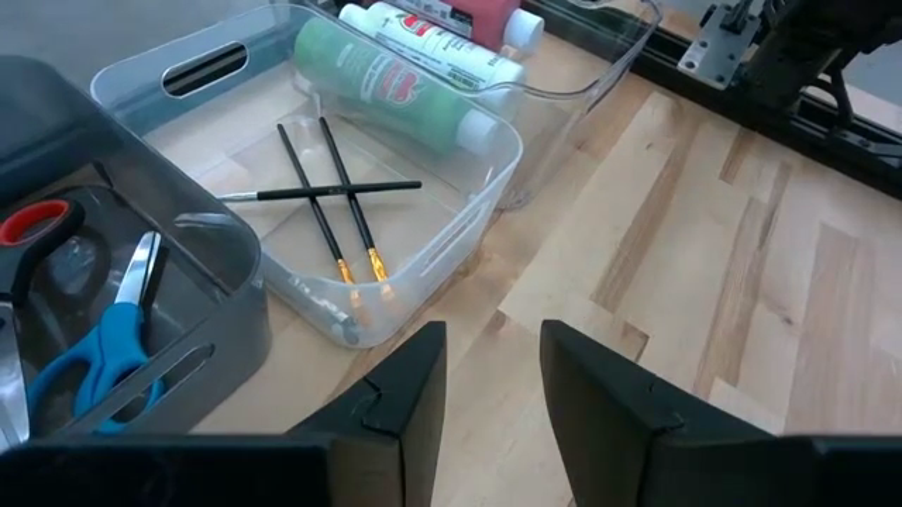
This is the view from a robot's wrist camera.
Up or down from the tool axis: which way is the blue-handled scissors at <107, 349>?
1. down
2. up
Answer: 1.
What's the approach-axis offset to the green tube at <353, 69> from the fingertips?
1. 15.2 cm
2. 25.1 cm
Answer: 2.
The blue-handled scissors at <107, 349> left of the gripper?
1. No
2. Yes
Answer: 2.
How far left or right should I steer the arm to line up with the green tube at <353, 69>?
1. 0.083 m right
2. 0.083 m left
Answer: 2.
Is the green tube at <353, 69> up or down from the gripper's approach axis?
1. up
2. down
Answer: 1.
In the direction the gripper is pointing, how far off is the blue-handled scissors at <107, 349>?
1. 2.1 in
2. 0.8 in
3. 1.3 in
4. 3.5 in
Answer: 4.
